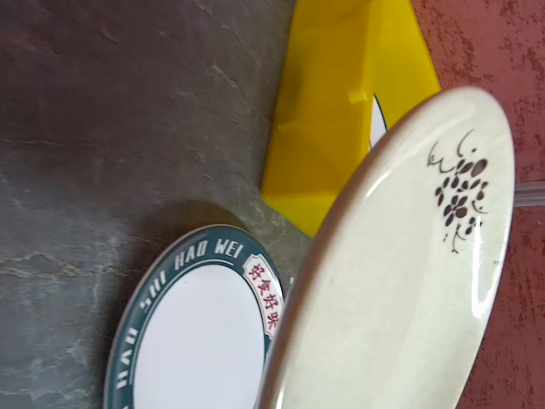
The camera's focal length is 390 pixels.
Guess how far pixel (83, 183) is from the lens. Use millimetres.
213mm
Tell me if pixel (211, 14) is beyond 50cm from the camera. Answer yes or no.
no
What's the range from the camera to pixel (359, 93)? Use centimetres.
31cm
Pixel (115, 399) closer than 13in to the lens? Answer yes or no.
yes
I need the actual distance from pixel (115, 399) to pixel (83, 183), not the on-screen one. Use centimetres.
11cm
